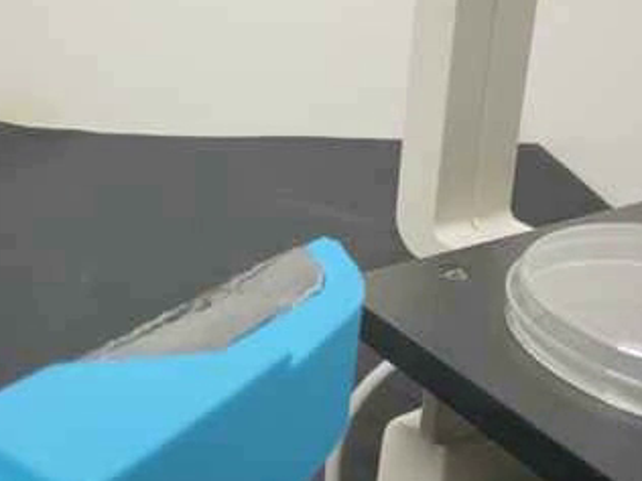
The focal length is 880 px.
Operator: How much is the distance from the spot at pixel (51, 5) to the spot at pixel (11, 19)?
A) 5 cm
B) 3 cm
Robot: A
Operator: Estimate depth: the spot at pixel (25, 234).
A) 74 cm
B) 111 cm
Robot: A
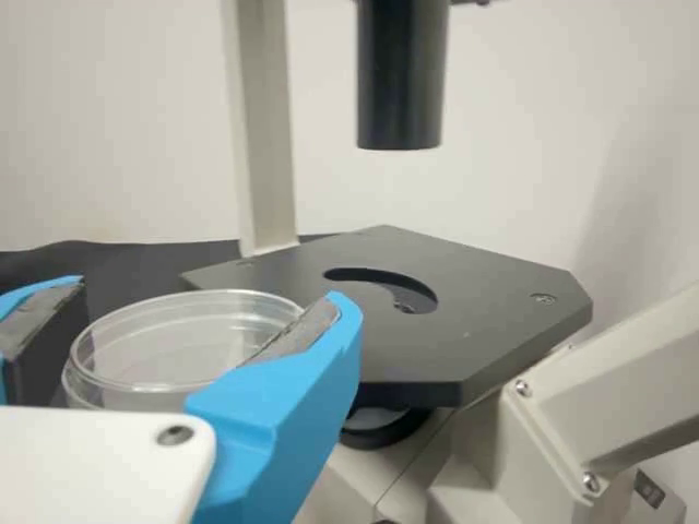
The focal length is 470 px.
Operator: How much is the distance from the stage at (459, 317) to the spot at pixel (464, 88)?
A) 36 cm
B) 20 cm
C) 65 cm
Robot: C
Operator: Estimate depth: the stage at (459, 317).
A) 23 cm
B) 64 cm
C) 38 cm
Robot: A
